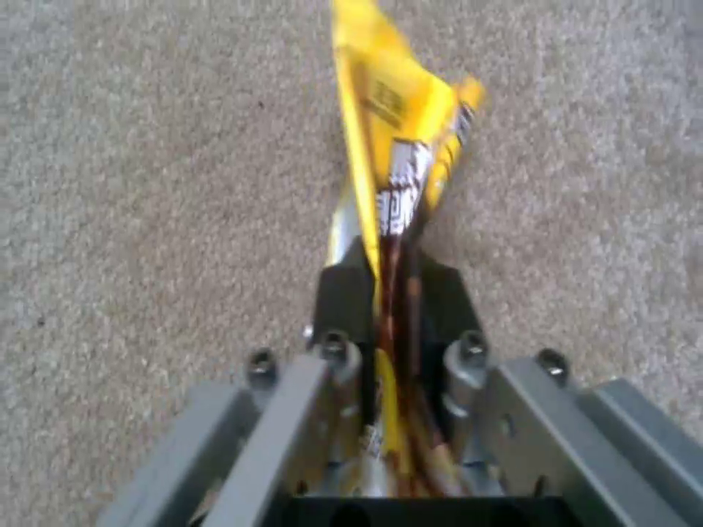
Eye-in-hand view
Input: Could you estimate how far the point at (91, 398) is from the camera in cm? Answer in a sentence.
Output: Its depth is about 13.1cm.
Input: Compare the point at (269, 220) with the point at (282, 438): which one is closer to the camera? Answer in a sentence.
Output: I'd say the point at (282, 438).
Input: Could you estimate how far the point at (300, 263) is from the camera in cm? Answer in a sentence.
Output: It's 14.1cm away.
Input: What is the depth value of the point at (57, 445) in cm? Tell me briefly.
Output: 12.8cm.
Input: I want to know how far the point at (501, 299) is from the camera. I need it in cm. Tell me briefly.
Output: Depth: 14.0cm.
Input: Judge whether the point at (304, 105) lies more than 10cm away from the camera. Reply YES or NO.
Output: YES
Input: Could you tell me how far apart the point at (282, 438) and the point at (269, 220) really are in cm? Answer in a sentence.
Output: I get 9.1cm.
